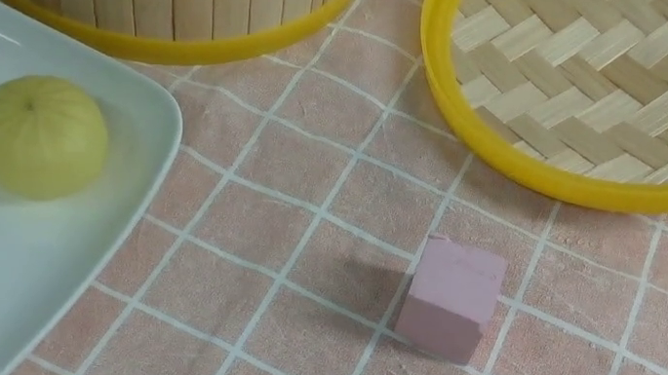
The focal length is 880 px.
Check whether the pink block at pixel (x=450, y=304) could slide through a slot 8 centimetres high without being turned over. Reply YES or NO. YES
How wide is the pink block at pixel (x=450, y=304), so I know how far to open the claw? 3.4 centimetres
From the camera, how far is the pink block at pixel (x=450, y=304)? 35.2 centimetres
